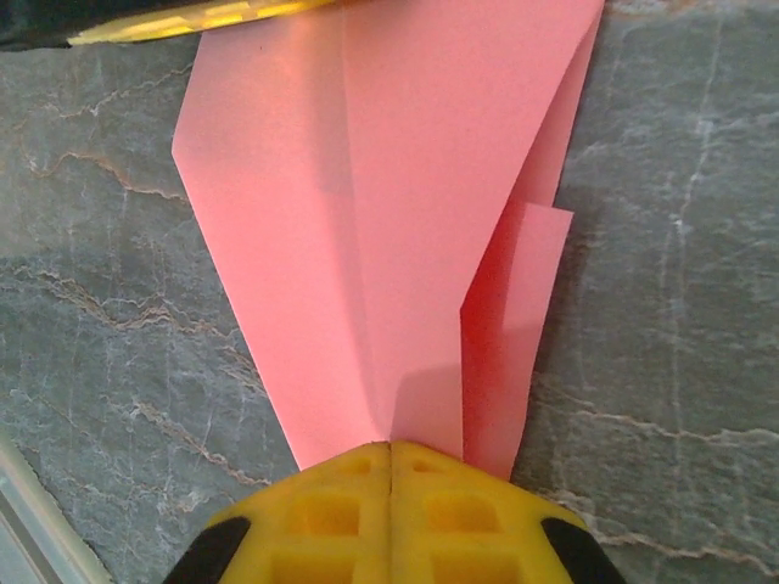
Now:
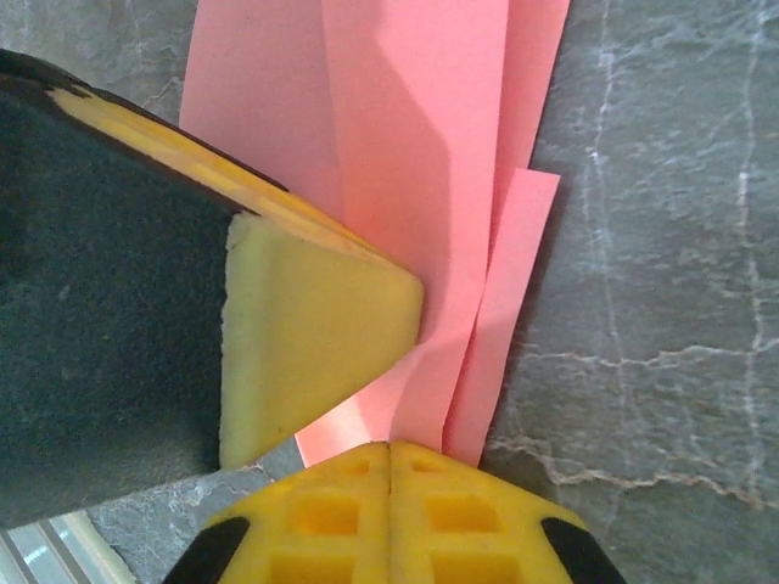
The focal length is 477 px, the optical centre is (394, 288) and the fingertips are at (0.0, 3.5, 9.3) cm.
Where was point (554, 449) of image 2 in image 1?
[598, 508]
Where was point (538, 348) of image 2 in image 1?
[592, 407]
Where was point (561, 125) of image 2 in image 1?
[646, 187]
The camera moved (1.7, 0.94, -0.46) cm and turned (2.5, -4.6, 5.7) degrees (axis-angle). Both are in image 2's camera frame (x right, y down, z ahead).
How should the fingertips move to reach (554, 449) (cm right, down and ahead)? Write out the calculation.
In image 1: (598, 508)
Lens distortion: small
Without the rotation = (598, 508) rotated by (-2.5, 4.6, -5.7) degrees = (674, 519)
Disparity in x = 674 - 554 = 120 px
Pixels from centre = 674 - 394 = 280 px
Depth = (focal length * move right - pixels from centre * move ahead) / disparity = (477 * 1.7 - 280 * (-0.46)) / 120 = (810.9 - (-128.8)) / 120 = 939.7 / 120 = 7.8 cm
Right of the camera = (x - centre x) * depth / focal length = (554 - 394) * 7.8 / 477 = 2.6 cm
Down from the camera = (y - centre y) * depth / focal length = (449 - 288) * 7.8 / 477 = 2.6 cm
Offset = (right, down, depth) - fingertips = (2.6, 2.6, 7.8) - (0.0, 3.5, 9.3) = (2.6, -0.9, -1.5) cm
Between the fingers? maybe
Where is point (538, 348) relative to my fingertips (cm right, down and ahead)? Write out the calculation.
In image 1: (592, 407)
Lens distortion: small
Without the rotation = (592, 407) rotated by (-2.5, 4.6, -5.7) degrees = (654, 411)
Disparity in x = 654 - 538 = 116 px
Pixels from centre = 654 - 394 = 260 px
Depth = (focal length * move right - pixels from centre * move ahead) / disparity = (477 * 1.7 - 260 * (-0.46)) / 116 = (810.9 - (-119.6)) / 116 = 930.5 / 116 = 8.0 cm
Right of the camera = (x - centre x) * depth / focal length = (538 - 394) * 8.0 / 477 = 2.4 cm
Down from the camera = (y - centre y) * depth / focal length = (348 - 288) * 8.0 / 477 = 1.0 cm
Offset = (right, down, depth) - fingertips = (2.4, 1.0, 8.0) - (0.0, 3.5, 9.3) = (2.4, -2.5, -1.3) cm
Between the fingers? no
